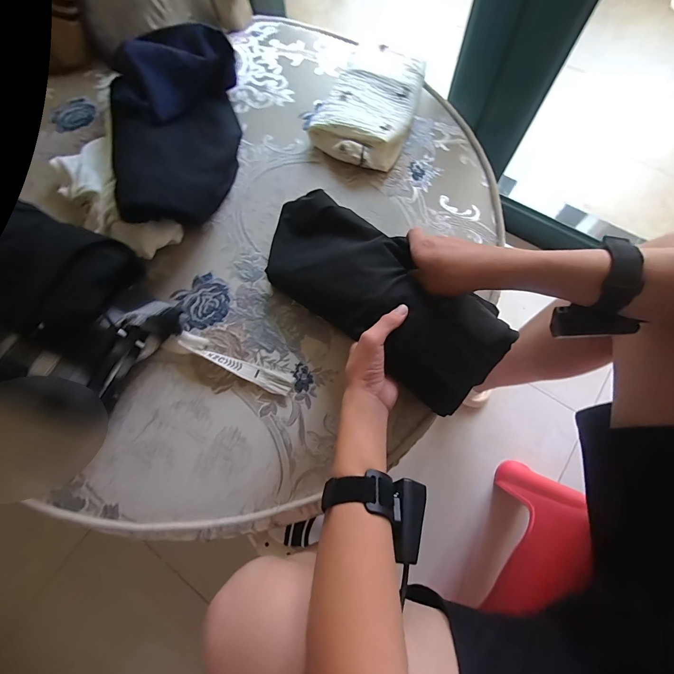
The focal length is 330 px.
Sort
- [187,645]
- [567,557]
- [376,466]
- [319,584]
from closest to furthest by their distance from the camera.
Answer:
[319,584] → [376,466] → [567,557] → [187,645]

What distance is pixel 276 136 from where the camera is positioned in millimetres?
523

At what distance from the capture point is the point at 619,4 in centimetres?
133.0

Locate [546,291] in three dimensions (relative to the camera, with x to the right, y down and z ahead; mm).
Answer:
(205, -45, 326)

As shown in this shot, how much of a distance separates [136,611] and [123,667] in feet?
0.42

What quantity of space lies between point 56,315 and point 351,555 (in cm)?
38.0

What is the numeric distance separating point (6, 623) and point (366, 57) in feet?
4.46

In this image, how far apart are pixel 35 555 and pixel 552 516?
120.5 cm

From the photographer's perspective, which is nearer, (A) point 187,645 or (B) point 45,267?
(B) point 45,267

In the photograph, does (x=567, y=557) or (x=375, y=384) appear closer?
(x=375, y=384)

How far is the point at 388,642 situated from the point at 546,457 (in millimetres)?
703

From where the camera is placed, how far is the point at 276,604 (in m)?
0.26

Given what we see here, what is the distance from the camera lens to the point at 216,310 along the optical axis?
0.44 metres

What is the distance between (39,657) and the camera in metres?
0.72

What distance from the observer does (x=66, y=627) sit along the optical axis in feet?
2.62

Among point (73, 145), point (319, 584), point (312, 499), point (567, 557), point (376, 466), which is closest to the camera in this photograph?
point (319, 584)

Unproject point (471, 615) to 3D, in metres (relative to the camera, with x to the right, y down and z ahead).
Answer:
(0.146, 0.301, 0.361)

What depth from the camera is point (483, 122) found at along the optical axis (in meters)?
1.06

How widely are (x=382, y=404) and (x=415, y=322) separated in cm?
9.9

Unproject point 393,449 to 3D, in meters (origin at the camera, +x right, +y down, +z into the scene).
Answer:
(0.069, 0.138, 0.410)

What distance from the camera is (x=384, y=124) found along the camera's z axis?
489mm

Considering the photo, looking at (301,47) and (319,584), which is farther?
(301,47)

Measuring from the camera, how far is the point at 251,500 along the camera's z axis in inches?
15.21
